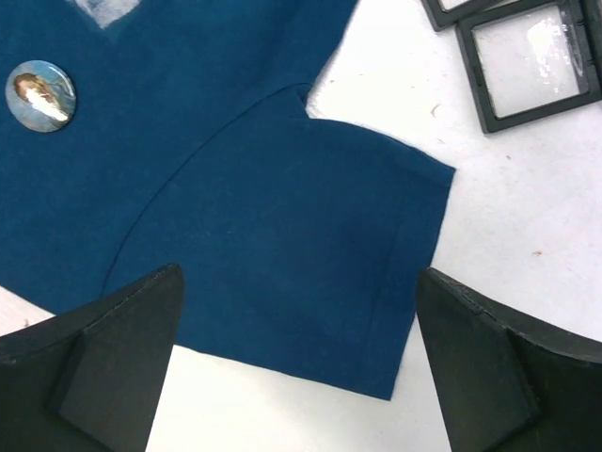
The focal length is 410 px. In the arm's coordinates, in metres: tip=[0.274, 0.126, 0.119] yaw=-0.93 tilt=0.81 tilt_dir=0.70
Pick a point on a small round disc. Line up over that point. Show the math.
Small round disc: at (39, 88)
Spot straight below the gripper: (310, 243)
Offset right in the image ≈ -0.168 m
Offset up in the image ≈ 0.094 m
Image right, in the arm's axes = (cos(yaw), sin(yaw)) = (cos(-0.93), sin(-0.93)) = (0.598, -0.802)
Image up, in the arm's axes = (-sin(yaw), cos(yaw)) = (0.802, 0.598)
Move = offset right · image right + offset up · image up = -0.168 · (0.598, -0.802) + 0.094 · (0.802, 0.598) = (-0.025, 0.191) m
Target = tip + move = (0.274, 0.126) + (-0.025, 0.191) = (0.249, 0.317) m
Distance to move = √((-0.025)² + 0.191²) = 0.193 m
Lined up before moving (within 0.02 m)? 0.193 ≥ 0.02, so no
